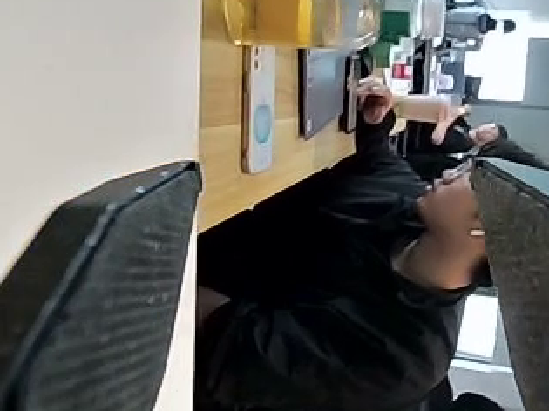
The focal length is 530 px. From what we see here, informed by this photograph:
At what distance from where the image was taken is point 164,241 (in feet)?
0.29

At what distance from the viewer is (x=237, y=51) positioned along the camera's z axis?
0.54m

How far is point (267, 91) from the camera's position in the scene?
0.61 metres

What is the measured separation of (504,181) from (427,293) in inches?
33.14

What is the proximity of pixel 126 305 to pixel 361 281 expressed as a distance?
33.31 inches

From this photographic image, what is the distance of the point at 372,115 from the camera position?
107.6 cm

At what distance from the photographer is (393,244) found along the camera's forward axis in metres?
0.92

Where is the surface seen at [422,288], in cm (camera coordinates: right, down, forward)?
(25.1, 13.9, 88.7)

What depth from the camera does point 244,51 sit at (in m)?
0.55

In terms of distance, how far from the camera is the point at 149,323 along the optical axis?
8.5cm

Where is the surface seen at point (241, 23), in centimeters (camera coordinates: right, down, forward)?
(-3.1, -17.3, 49.3)

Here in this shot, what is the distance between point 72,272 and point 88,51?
27.6cm

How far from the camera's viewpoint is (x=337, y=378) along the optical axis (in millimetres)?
857

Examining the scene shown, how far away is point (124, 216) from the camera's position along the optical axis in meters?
0.07

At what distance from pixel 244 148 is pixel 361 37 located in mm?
179

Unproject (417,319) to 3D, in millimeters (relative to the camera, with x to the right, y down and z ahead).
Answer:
(237, 188, 875)
